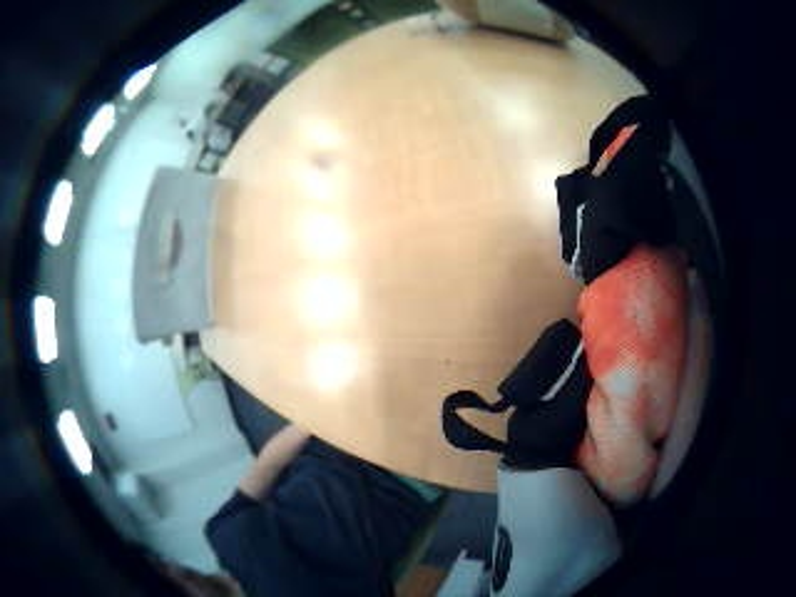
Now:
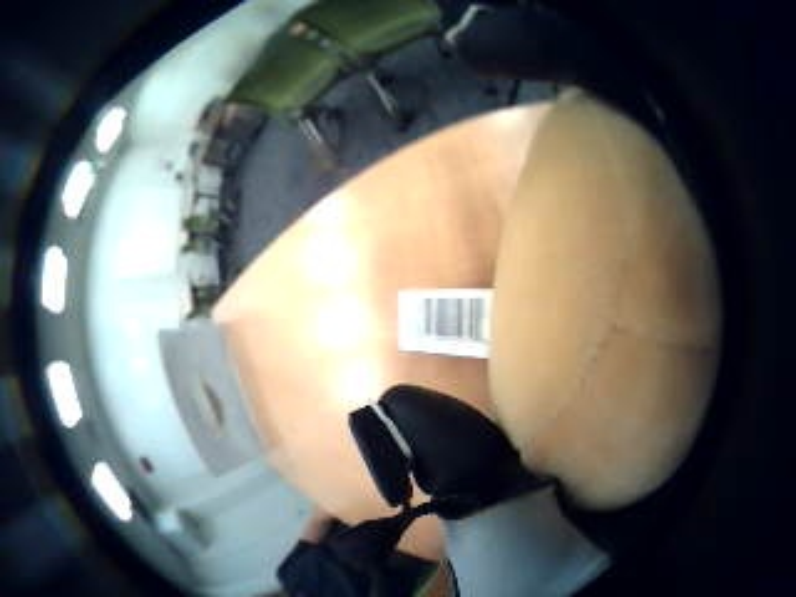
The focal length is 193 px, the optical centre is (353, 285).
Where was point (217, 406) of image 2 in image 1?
[177, 246]
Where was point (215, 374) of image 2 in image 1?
[190, 215]
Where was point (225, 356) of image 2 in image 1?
[207, 203]
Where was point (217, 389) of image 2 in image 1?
[186, 229]
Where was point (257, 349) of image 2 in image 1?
[250, 162]
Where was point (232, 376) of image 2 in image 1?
[207, 224]
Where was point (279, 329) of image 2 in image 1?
[287, 115]
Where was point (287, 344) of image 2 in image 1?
[291, 120]
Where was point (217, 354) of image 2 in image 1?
[201, 198]
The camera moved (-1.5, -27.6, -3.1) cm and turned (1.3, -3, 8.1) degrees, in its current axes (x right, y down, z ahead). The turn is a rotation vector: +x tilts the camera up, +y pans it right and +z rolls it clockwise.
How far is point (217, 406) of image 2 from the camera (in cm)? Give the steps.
Match in image 1: (177, 246)
Lens distortion: too large to triangulate
Estimated depth: about 31.5 cm
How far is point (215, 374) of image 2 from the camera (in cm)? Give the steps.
Match in image 1: (190, 215)
Lens distortion: too large to triangulate
Estimated depth: about 33.4 cm
